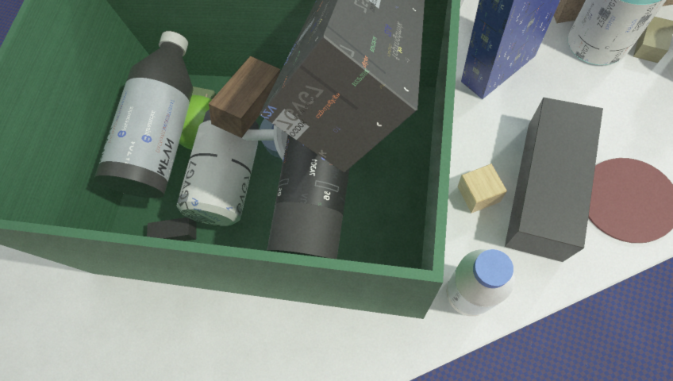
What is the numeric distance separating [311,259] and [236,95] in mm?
220

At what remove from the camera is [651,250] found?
1.567ft

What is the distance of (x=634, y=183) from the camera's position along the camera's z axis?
0.502 meters

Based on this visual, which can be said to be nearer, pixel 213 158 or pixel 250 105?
pixel 250 105

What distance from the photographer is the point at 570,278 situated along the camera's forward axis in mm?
477

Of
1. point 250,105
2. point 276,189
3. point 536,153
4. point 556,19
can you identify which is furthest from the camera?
point 556,19

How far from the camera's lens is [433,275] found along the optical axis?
28.0cm

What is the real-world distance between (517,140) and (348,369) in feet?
1.091

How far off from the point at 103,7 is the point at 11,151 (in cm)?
20.4

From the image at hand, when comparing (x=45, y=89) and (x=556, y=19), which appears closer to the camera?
(x=45, y=89)

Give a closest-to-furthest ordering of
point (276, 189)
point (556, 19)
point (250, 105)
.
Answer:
point (250, 105) → point (276, 189) → point (556, 19)

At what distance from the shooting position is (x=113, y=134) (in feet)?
1.495

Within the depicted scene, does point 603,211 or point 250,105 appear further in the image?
point 603,211

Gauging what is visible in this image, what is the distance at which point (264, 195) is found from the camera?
1.821 ft

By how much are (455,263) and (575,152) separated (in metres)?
0.171

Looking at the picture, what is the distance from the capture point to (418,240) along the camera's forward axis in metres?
0.510

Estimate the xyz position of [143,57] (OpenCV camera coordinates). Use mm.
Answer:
(-258, -177, 596)

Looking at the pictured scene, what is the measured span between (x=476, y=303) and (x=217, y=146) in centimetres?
30.2

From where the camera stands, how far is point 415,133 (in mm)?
561

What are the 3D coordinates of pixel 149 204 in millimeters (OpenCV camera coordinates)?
(-239, 18, 571)

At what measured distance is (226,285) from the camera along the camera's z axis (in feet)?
1.499

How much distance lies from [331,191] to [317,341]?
20.0 centimetres

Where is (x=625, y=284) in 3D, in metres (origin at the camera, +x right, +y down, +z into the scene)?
(0.726, 0.236, 1.121)
